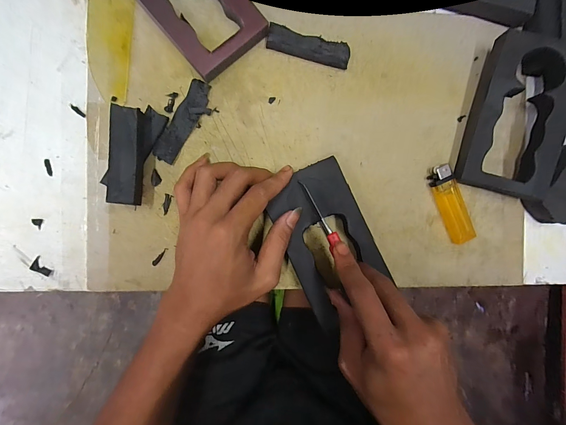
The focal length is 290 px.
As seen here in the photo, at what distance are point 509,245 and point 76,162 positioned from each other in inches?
17.53

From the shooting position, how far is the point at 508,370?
1096mm

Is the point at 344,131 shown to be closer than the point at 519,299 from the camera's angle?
Yes

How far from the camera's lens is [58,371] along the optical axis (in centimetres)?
94.4

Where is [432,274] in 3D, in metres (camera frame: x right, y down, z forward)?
(0.155, 0.064, 0.298)

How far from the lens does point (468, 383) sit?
108.6cm

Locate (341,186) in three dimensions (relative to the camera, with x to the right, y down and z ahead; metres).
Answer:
(0.055, -0.024, 0.269)

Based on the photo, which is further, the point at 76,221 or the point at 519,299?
the point at 519,299

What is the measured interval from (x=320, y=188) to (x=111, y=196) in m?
0.18

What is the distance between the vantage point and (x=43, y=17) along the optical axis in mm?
267

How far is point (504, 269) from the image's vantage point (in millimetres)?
305

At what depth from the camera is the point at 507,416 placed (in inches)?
42.49

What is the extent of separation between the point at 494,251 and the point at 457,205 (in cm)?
6.8

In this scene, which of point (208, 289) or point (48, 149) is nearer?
point (208, 289)

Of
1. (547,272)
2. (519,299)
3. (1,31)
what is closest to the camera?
(1,31)

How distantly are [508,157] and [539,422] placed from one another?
1.34 meters

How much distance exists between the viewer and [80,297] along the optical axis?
92.7cm

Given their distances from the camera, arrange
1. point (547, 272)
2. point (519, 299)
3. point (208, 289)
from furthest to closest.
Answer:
point (519, 299), point (547, 272), point (208, 289)

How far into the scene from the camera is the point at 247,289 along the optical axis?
9.06 inches

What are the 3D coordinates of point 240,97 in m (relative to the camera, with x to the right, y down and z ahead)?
(-0.041, -0.112, 0.281)

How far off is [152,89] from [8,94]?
0.424 ft

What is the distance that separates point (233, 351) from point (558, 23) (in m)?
0.52

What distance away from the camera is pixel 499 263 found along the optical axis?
0.30m
